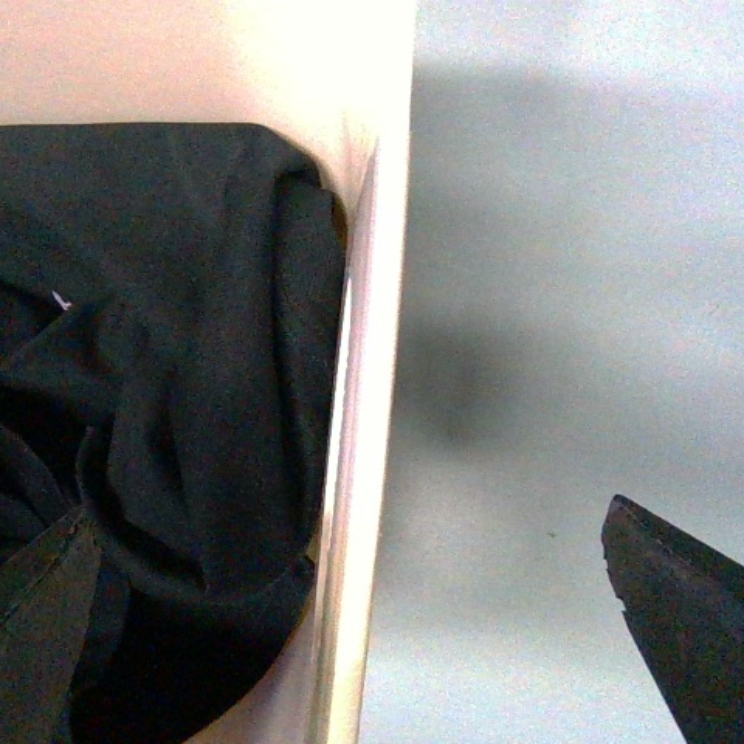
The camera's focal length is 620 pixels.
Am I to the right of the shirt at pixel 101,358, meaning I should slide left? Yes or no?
Yes.
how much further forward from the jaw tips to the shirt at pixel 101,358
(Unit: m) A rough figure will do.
0.14 metres.
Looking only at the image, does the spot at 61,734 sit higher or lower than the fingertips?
Lower.
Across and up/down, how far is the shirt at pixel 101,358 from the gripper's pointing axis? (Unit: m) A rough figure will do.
Left: 0.08 metres and down: 0.05 metres.
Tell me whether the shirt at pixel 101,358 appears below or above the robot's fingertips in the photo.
Above.
